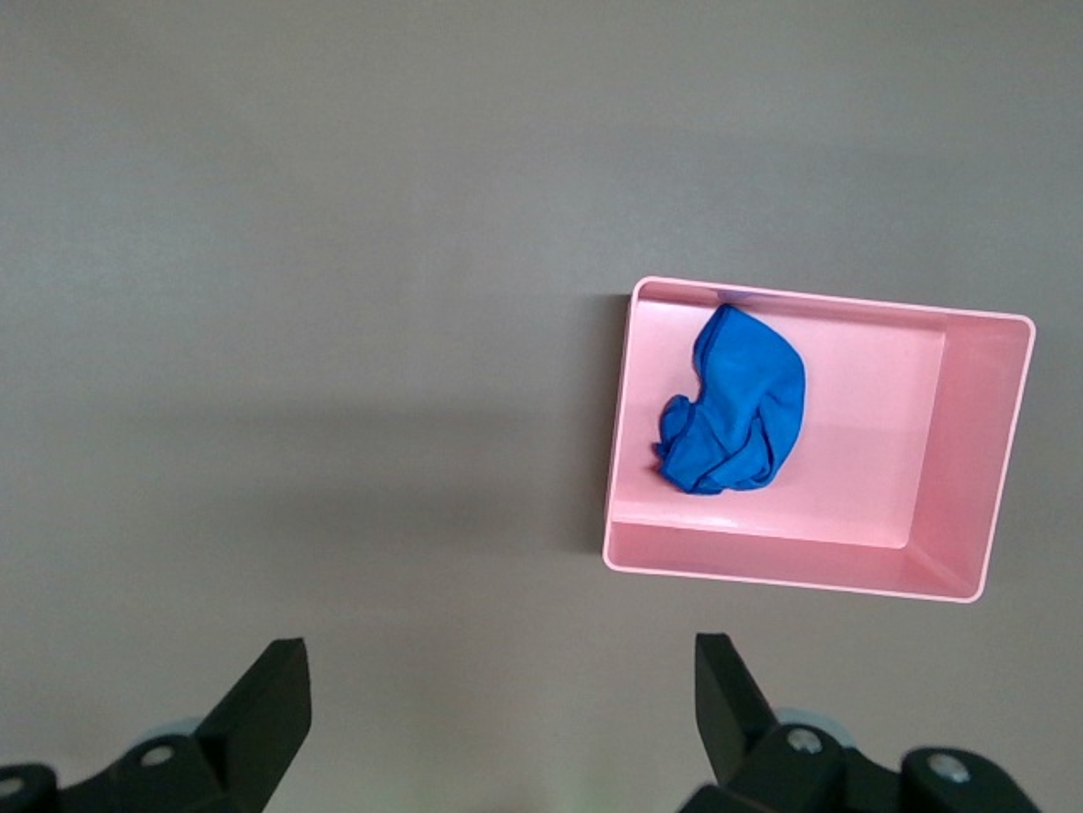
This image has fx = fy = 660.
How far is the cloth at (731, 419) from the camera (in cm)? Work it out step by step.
Physical span ≈ 16.6 cm
Endpoints: (698, 493), (773, 331)
Span in pixels = √((773 − 698)² + (493 − 331)²) = 179 px
Depth = focal length × physical span / span in pixels = 660 × 16.6 / 179 = 61.2 cm
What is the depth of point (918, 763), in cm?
9.8
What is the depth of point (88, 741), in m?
0.682
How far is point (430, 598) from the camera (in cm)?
65.7
